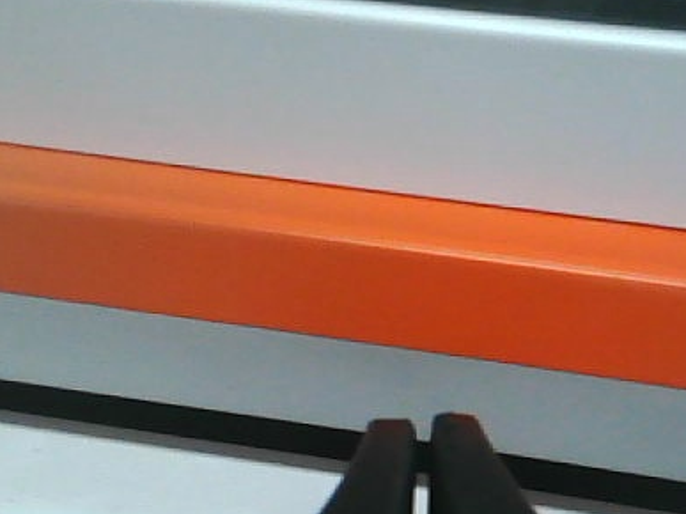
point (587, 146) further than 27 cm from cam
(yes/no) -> no
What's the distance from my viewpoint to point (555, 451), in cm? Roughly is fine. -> ~22 cm
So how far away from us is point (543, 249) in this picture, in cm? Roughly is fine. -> ~17 cm
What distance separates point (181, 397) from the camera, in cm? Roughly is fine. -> ~24 cm
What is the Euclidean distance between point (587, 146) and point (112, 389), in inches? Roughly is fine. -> ~6 in
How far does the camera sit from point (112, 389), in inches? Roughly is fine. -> ~9 in
